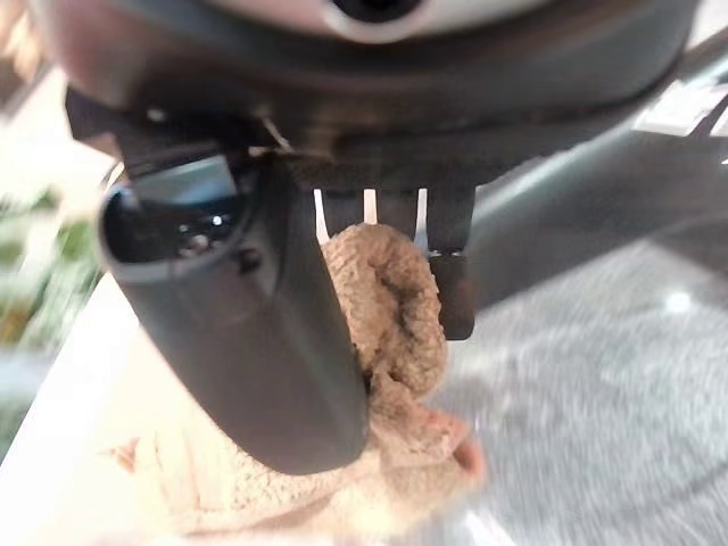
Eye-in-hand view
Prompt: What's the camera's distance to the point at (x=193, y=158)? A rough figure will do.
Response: about 53 millimetres

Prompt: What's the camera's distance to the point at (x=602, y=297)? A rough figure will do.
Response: about 181 millimetres

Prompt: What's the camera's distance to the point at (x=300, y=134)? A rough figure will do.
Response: about 53 millimetres

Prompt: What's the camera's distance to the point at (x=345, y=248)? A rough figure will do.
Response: about 91 millimetres

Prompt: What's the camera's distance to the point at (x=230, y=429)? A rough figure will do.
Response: about 70 millimetres

